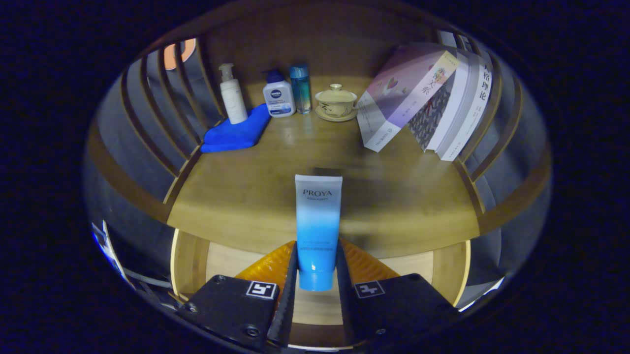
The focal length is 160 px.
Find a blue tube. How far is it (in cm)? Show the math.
Pixel: (318, 226)
Edges: (296, 232), (338, 234)
Apparent size = √((338 - 296)² + (234 - 232)²) = 42 px
Actual size ≈ 3.4 cm
Depth = focal length × actual size / apparent size = 160 × 3.4 / 42 = 13.0 cm
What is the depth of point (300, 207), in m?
0.126
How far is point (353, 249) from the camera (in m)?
0.119
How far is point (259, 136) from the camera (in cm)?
33.4
